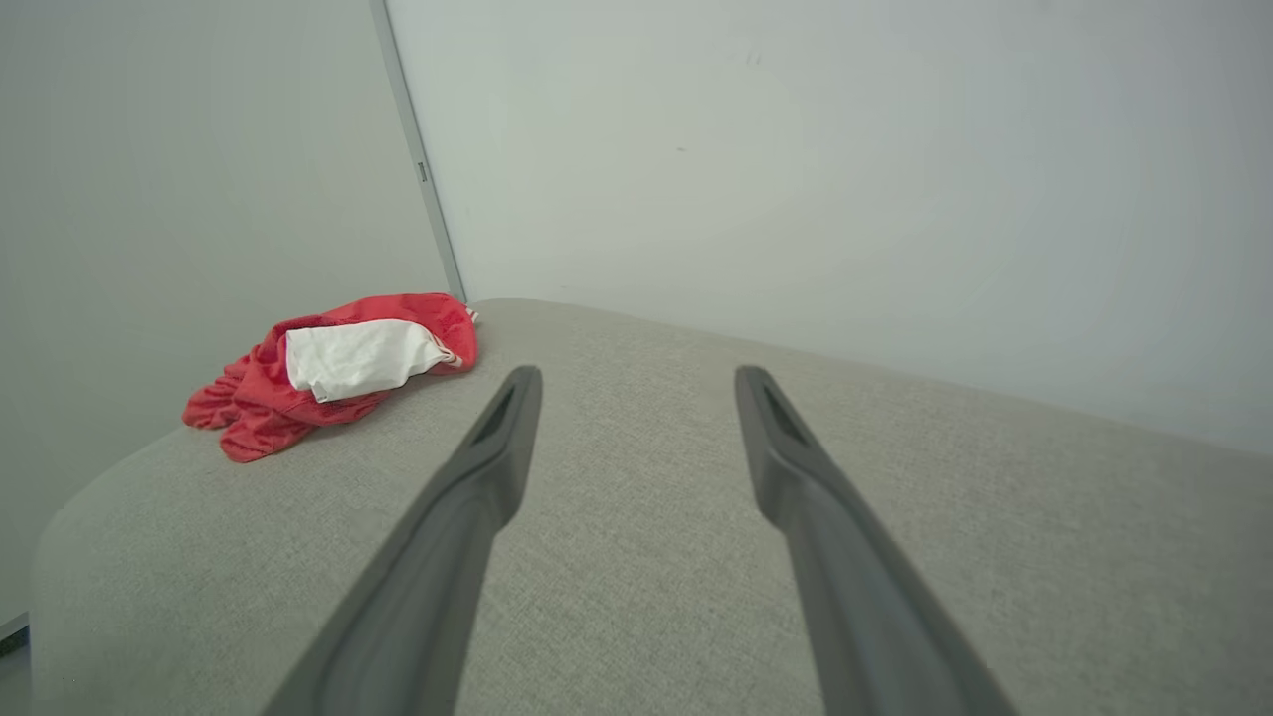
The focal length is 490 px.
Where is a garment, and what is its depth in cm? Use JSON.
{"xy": [315, 376], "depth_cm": 35.3}
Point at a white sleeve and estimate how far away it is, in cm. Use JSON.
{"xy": [355, 359], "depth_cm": 38.0}
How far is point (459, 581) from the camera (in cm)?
6.8
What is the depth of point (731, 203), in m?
0.616
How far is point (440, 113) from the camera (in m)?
0.896
